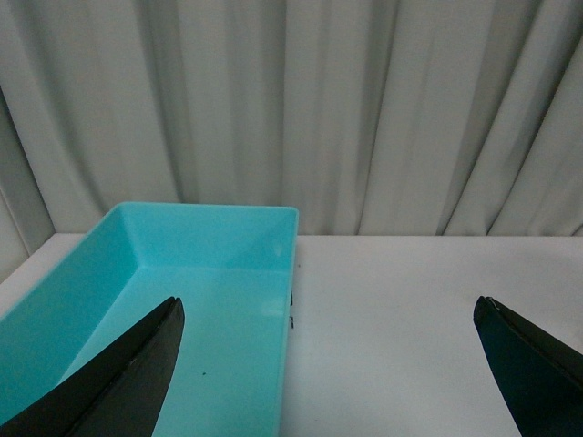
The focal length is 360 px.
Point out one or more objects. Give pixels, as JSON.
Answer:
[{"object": "turquoise bin", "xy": [187, 300]}]

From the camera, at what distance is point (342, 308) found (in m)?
0.464

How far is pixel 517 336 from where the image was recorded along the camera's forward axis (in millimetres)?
83

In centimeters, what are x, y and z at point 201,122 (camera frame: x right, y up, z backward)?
(-12.1, 13.7, -49.1)

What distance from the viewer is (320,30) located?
0.432 metres

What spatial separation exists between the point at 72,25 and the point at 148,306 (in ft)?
1.174

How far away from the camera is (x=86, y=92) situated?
1.575ft

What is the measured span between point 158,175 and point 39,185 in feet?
0.620

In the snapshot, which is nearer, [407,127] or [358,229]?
[407,127]

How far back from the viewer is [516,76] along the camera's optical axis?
0.456m

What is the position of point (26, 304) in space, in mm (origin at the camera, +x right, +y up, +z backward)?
(-240, -73, -326)

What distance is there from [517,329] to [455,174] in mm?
512

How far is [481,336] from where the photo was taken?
3.92 inches

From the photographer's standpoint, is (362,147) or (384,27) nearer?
(384,27)

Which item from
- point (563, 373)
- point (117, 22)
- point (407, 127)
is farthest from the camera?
point (407, 127)

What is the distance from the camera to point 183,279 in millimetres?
497

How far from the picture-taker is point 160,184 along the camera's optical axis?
0.537 metres

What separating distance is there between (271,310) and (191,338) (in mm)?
100
